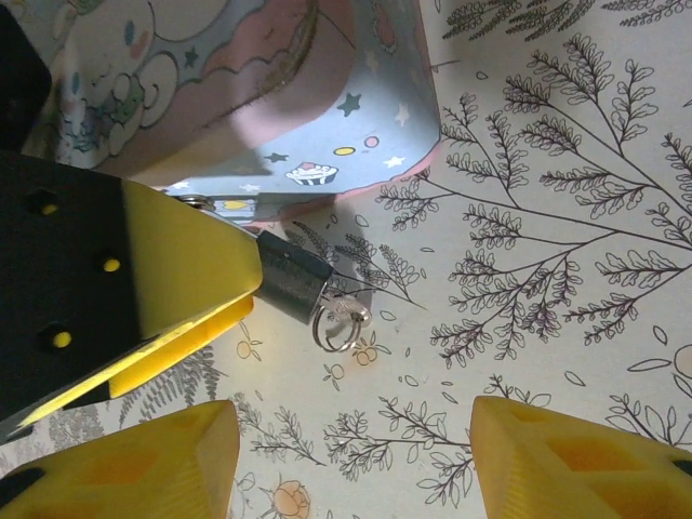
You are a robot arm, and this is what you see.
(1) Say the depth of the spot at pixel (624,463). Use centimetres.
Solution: 6.5 cm from the camera.
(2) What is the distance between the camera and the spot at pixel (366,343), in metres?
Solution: That's 0.155 m.
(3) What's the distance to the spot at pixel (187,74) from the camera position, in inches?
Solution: 4.2 in or so.
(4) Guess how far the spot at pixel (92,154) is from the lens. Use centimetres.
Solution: Somewhere near 13.0 cm.
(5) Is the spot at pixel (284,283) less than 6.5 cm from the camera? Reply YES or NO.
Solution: NO
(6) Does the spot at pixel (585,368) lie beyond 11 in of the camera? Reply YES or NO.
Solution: NO
